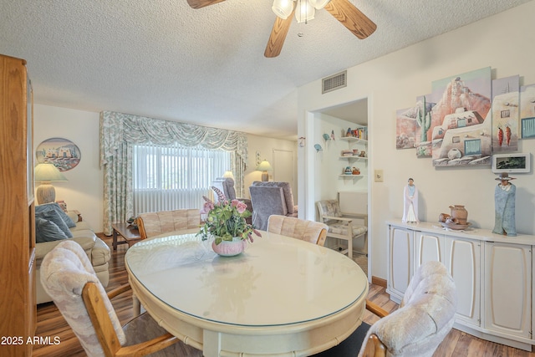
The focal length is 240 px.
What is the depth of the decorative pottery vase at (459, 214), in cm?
182.1
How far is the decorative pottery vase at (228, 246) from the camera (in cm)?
123.5
